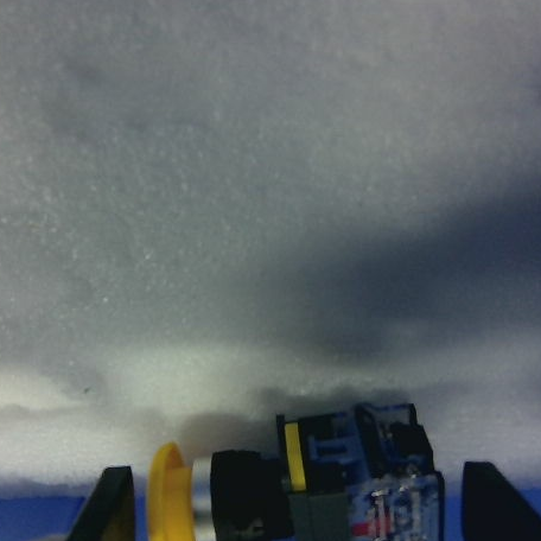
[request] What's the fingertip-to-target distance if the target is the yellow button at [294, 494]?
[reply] 0.019 metres
